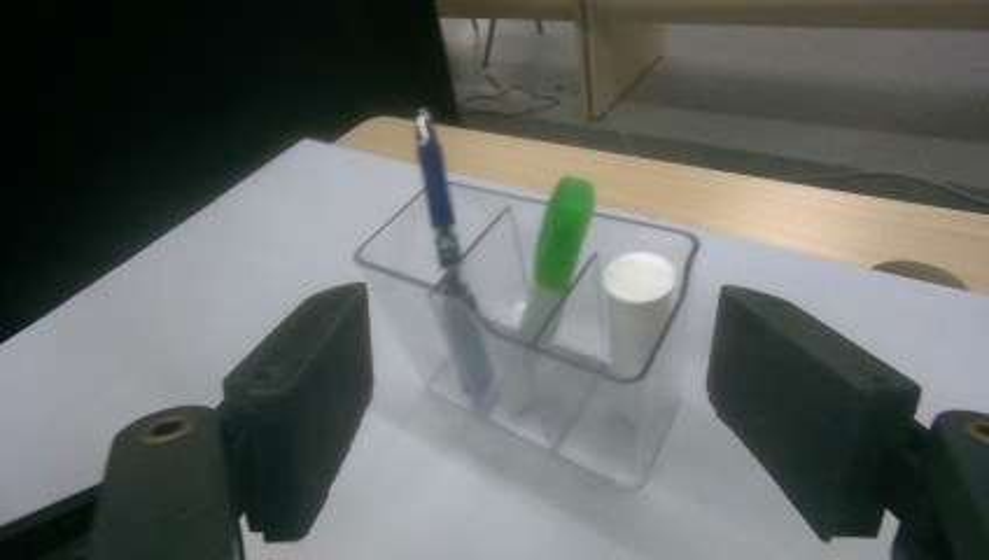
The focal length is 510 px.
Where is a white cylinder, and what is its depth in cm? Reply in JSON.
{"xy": [637, 304], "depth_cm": 18.3}
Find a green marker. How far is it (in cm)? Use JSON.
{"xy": [558, 250], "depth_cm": 19.0}
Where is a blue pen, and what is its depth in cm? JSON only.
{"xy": [451, 269], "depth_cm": 21.6}
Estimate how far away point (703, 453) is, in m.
0.229
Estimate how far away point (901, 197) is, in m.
1.266
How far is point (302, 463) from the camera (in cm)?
6.9
